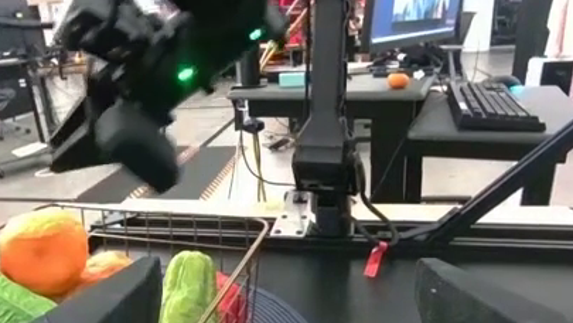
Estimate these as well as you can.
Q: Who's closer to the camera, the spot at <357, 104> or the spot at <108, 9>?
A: The spot at <108, 9> is closer.
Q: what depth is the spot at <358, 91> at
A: I'd estimate 100.0 centimeters.
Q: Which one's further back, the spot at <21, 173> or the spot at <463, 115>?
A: The spot at <21, 173>, it's more distant.
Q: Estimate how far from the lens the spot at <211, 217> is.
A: It's about 69.1 centimeters away.
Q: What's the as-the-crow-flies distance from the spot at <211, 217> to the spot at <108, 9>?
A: roughly 43.8 centimeters
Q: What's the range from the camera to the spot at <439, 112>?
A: The spot at <439, 112> sits about 111.4 centimeters away.
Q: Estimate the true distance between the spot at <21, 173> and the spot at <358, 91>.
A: Best guess: 341.8 centimeters.
